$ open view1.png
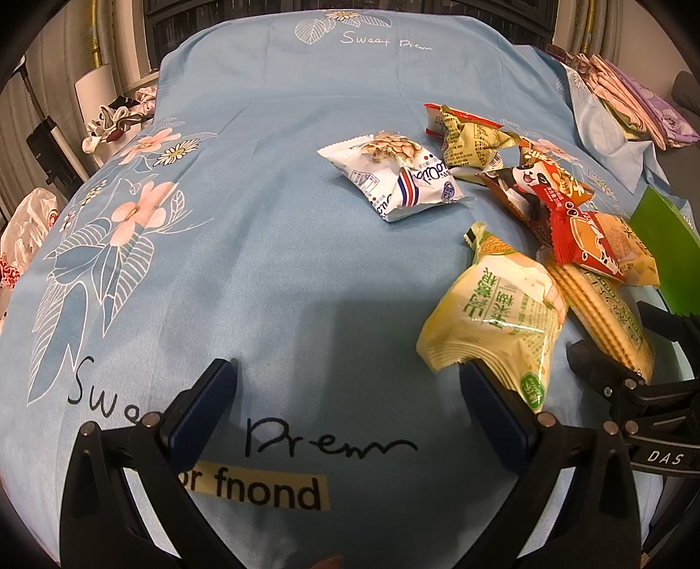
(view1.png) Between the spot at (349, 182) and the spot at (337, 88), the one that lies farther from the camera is the spot at (337, 88).
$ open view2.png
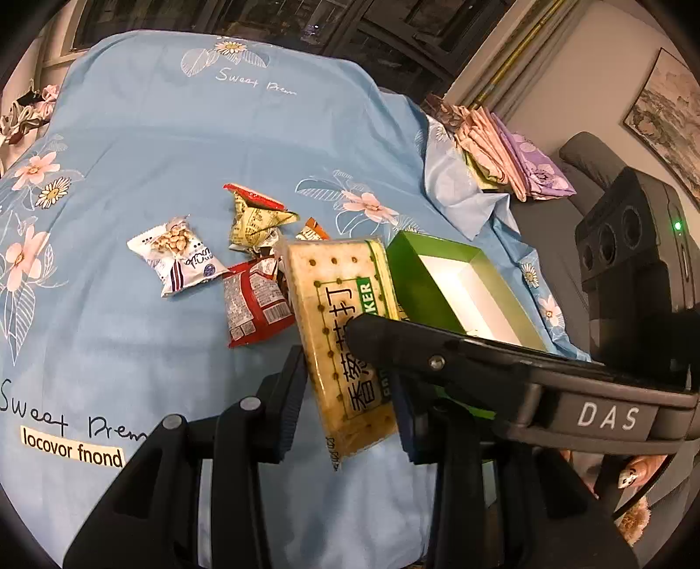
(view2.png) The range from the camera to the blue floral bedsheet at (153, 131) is 13 inches.
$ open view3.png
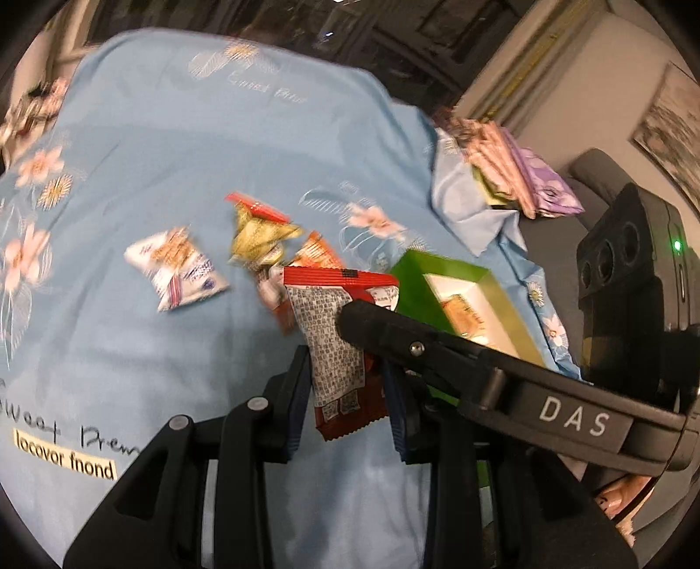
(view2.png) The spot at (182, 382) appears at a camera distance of 6 inches.
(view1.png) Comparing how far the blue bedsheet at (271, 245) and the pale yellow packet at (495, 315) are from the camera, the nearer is the pale yellow packet.
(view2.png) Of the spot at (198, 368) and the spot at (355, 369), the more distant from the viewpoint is the spot at (198, 368).
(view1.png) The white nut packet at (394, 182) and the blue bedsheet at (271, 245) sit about 3 inches from each other.
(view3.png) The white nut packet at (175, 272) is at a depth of 7 inches.
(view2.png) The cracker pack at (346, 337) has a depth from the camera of 4 inches.
